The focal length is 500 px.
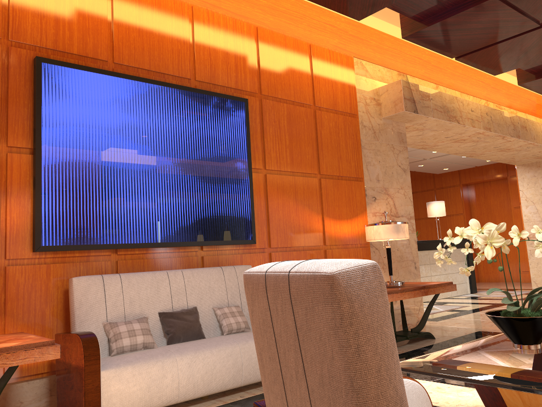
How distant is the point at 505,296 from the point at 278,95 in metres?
6.71

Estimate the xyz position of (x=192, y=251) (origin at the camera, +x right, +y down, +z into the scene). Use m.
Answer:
(-0.70, 0.43, 4.49)

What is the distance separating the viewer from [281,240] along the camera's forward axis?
5.16 m

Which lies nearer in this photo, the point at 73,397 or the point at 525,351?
the point at 525,351

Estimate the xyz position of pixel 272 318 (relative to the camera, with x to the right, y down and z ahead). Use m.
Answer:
(0.00, 0.28, 1.23)

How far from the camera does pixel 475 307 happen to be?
26.8 ft

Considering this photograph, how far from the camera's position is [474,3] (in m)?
4.81

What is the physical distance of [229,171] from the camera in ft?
15.7

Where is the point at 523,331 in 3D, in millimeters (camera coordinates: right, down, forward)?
(1138, 578, 2275)

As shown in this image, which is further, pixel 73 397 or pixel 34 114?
pixel 34 114

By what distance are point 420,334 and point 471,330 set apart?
100 centimetres

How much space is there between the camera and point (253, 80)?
5178 millimetres

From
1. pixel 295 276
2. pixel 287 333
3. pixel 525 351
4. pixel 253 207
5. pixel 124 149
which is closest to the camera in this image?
pixel 295 276

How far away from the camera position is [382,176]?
648cm

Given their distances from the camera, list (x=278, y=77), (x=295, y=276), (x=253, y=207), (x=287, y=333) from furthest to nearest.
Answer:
(x=278, y=77)
(x=253, y=207)
(x=287, y=333)
(x=295, y=276)

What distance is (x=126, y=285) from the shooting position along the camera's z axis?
376 centimetres

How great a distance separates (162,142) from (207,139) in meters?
0.47

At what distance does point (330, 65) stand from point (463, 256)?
628cm

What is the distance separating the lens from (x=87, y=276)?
3.63m

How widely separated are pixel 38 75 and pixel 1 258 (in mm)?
1353

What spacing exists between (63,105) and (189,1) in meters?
1.74

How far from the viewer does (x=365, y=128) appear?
6380 millimetres

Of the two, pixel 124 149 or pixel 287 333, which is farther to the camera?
pixel 124 149
